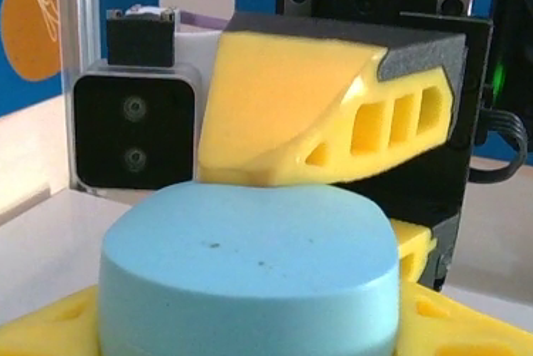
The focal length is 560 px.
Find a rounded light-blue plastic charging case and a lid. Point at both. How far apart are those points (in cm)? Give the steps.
Rounded light-blue plastic charging case: pixel (248, 301), depth: about 6.1 cm
Lid: pixel (225, 276), depth: about 6.5 cm
Gap in the image plane: about 0.3 cm
Depth gap = 6.5 - 6.1 = 0.4 cm
Total distance = sqrt(gap in the image plane^2 + depth gap^2) = sqrt(0.3^2 + 0.4^2) = 0.5 cm
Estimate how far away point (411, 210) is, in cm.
15.3
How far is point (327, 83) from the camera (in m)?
0.099
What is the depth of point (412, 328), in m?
0.074
